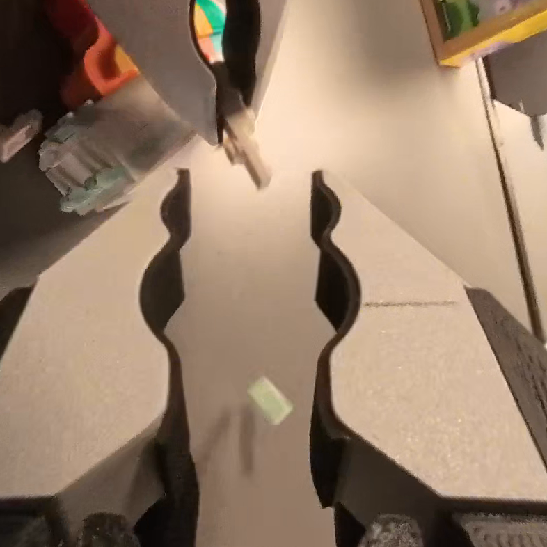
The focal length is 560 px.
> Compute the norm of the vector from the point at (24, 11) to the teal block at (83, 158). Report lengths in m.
roughly 0.056 m
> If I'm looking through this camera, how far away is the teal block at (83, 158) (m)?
roughly 0.149 m
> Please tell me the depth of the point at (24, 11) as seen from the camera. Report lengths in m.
roughly 0.162 m
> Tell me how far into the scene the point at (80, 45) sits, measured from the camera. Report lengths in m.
roughly 0.158 m
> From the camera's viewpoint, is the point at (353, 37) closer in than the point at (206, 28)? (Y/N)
N
